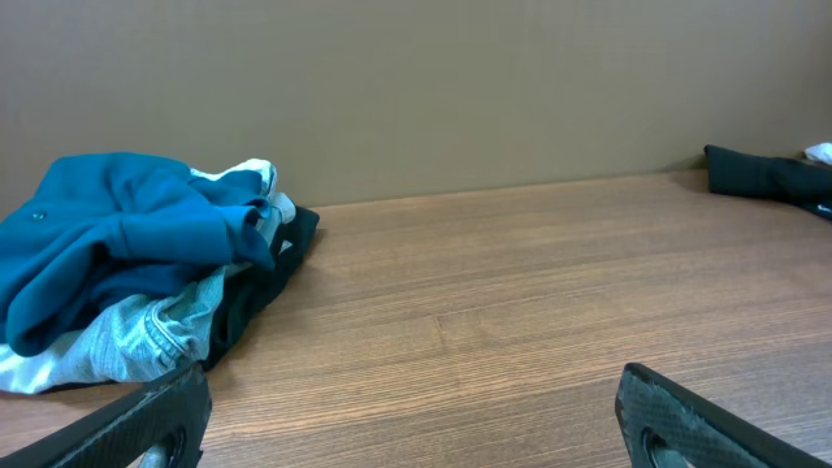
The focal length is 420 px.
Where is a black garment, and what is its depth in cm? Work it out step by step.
Location: (781, 180)
Edges: (764, 198), (774, 157)
Size in the image = sqrt((774 - 764)^2 + (198 - 157)^2) = 42 px
Actual size ≈ 6.1 cm
Depth = focal length * actual size / size in the image = 420 * 6.1 / 42 = 61.0 cm
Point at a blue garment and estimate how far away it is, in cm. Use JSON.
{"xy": [122, 219], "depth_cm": 30.1}
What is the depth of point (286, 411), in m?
0.31
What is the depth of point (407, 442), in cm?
28.2
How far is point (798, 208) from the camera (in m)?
0.57
